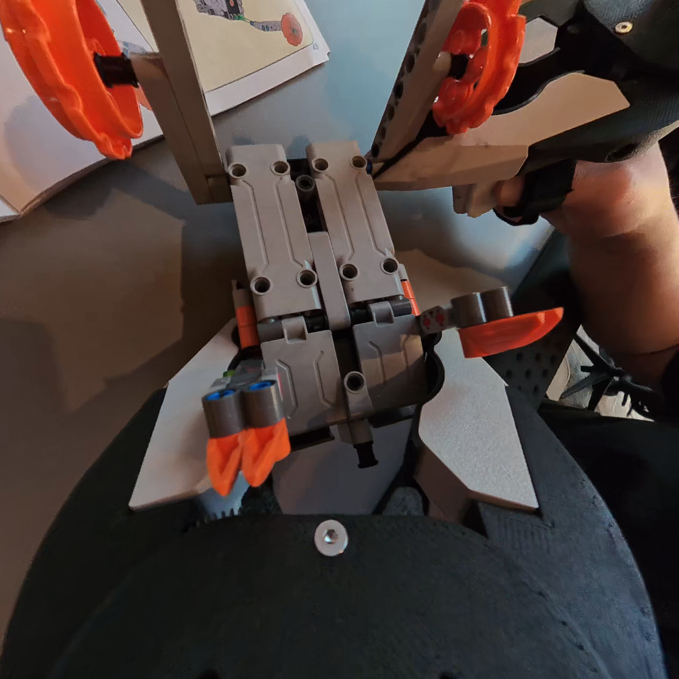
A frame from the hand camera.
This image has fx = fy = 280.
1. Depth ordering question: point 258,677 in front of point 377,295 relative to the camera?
Yes
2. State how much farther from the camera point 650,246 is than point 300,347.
Approximately 4.5 inches.
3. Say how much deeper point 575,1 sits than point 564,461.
2.5 inches behind.
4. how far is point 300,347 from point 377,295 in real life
~1.4 inches
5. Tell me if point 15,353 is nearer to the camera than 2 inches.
No
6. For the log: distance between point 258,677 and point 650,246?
It's about 12.4 inches.
